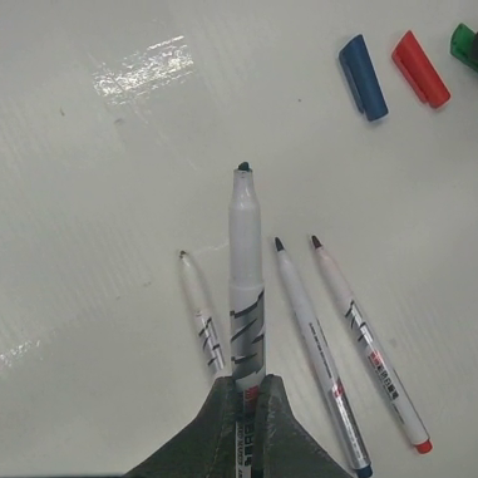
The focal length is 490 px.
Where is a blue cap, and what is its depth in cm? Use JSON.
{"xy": [354, 57], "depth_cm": 24.6}
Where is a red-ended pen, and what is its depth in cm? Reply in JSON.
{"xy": [370, 348], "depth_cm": 25.7}
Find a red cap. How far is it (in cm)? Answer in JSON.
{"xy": [410, 57], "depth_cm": 25.6}
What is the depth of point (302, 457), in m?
0.086
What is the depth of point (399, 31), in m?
0.263
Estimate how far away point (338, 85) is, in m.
0.253
